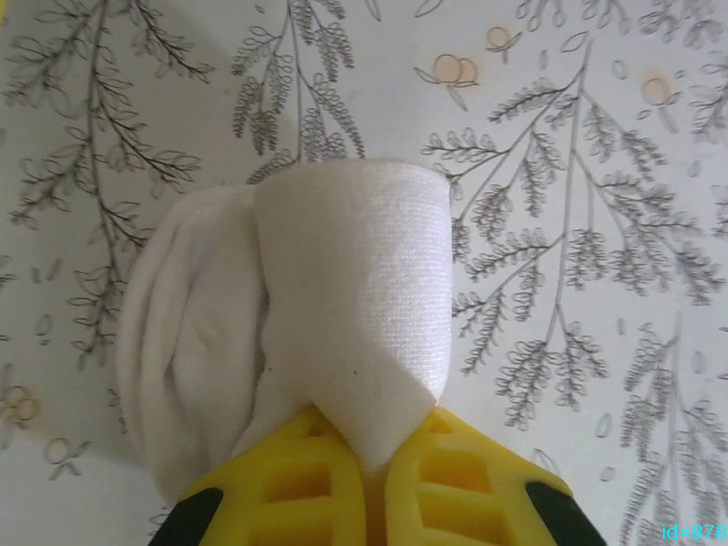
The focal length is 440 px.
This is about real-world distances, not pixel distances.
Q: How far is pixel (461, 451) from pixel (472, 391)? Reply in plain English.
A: Best guess: 0.054m.
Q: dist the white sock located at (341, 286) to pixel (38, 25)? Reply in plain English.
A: That's roughly 0.116m.
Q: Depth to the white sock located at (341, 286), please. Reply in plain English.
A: 0.079m from the camera.
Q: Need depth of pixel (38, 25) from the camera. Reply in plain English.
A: 0.118m.
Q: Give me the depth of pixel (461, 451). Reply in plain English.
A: About 0.070m.
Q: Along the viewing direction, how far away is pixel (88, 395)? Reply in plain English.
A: Approximately 0.109m.
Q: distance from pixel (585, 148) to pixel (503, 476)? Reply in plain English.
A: Roughly 0.110m.
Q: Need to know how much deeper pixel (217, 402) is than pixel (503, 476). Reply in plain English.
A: 0.032m behind.
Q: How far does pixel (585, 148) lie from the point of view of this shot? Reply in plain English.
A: Its depth is about 0.136m.
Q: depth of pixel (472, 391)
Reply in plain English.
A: 0.122m from the camera.
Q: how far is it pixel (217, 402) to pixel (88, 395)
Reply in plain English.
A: They're about 0.040m apart.
